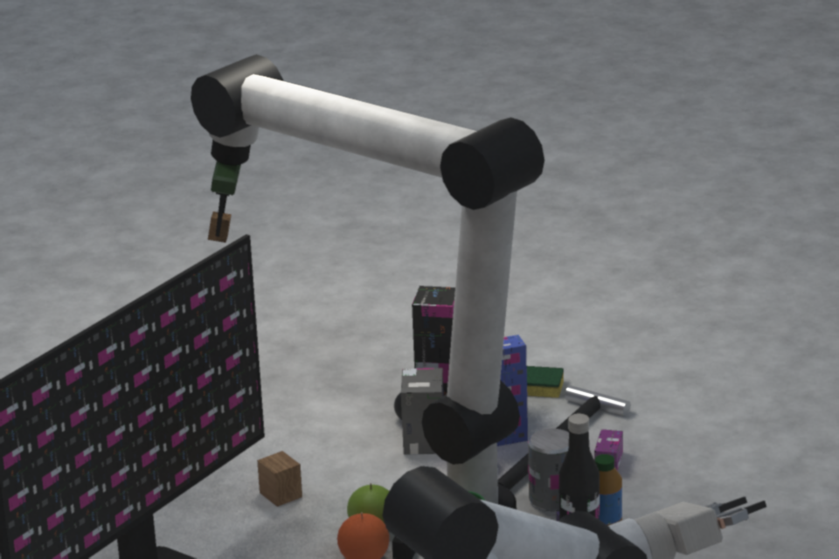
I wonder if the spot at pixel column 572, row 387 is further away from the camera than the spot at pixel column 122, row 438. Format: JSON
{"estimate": true}
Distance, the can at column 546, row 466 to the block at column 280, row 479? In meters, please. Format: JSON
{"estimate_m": 0.42}
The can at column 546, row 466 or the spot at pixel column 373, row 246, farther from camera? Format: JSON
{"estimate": "spot at pixel column 373, row 246"}
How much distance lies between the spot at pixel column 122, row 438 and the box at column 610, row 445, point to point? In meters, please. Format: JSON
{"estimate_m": 0.84}
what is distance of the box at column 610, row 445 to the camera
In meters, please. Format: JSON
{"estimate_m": 3.93}
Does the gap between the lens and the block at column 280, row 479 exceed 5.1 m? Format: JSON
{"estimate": false}
